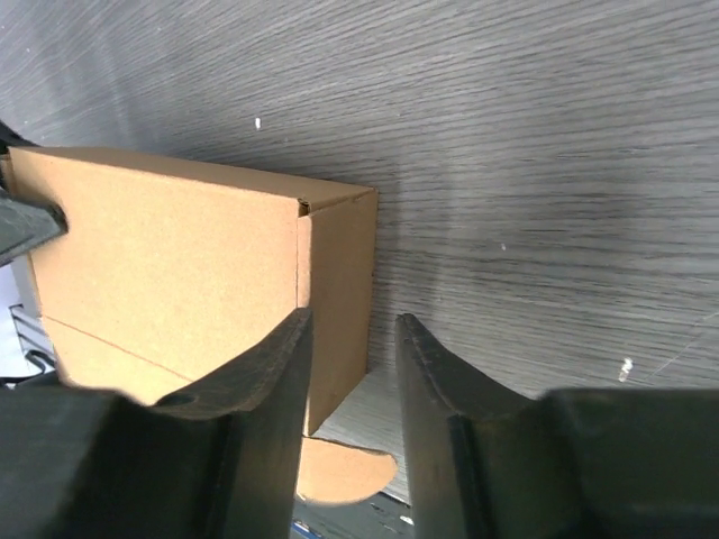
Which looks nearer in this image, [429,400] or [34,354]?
[429,400]

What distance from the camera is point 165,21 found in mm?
239

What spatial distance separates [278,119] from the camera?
0.204 m

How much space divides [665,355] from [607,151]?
0.205 ft

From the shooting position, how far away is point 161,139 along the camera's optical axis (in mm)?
273

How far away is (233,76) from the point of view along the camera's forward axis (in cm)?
21.7

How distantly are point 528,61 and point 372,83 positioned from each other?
5.9cm

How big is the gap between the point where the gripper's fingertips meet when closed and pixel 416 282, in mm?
41

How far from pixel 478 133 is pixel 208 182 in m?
0.095

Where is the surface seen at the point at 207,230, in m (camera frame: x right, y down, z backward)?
(-0.056, -0.014, -0.160)

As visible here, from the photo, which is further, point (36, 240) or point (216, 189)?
point (36, 240)

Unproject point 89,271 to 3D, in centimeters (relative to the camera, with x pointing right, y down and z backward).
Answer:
(-12.9, 0.1, -20.8)

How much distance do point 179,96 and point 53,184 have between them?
85 mm

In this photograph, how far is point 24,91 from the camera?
40.0 centimetres

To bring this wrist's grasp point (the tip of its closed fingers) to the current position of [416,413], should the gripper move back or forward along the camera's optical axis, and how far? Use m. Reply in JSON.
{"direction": "back", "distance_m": 0.050}

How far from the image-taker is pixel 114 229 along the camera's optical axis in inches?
7.40

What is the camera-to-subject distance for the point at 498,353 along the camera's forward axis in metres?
0.164

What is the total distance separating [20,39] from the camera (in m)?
0.372

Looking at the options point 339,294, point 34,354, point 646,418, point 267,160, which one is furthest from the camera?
point 34,354

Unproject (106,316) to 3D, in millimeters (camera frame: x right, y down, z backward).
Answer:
(-124, 23, -212)

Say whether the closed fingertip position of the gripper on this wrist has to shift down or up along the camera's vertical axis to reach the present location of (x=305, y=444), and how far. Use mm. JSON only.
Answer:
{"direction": "down", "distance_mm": 53}

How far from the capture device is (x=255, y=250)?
15.1cm

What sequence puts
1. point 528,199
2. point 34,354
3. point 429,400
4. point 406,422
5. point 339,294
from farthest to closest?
1. point 34,354
2. point 339,294
3. point 528,199
4. point 406,422
5. point 429,400

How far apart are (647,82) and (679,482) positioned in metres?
0.118

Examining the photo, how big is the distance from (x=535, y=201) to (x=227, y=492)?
0.397 ft

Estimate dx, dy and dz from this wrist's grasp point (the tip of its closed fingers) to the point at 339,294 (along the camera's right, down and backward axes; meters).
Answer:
(-0.005, -0.008, -0.016)

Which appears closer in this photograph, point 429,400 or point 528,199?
point 429,400
